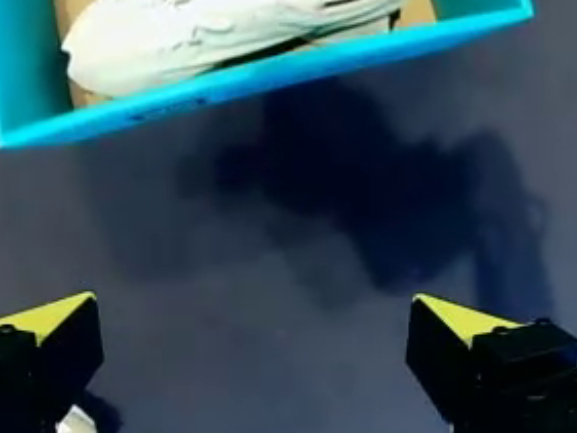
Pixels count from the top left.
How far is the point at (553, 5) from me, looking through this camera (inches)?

Around 15.1 in.

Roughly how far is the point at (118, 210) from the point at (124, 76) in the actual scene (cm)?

Around 13.4 cm.

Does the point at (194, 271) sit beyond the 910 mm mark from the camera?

No.

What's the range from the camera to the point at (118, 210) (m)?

Around 0.376 m.

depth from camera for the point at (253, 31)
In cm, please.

Around 27.1 cm.

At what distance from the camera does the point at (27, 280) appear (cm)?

Around 38.1 cm.

